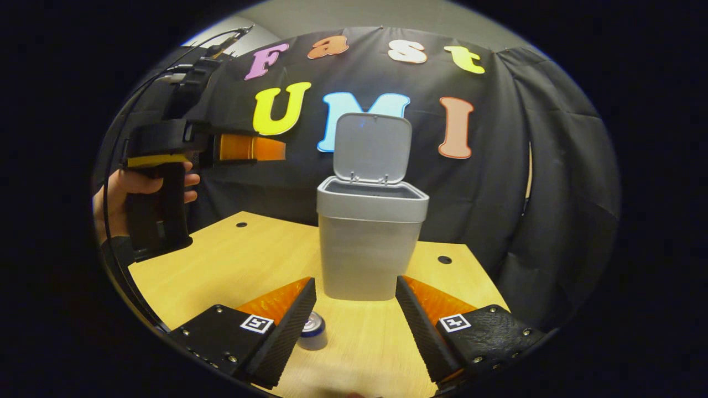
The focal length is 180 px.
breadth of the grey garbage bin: 0.179 meters.
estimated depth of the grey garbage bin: 0.270 meters.
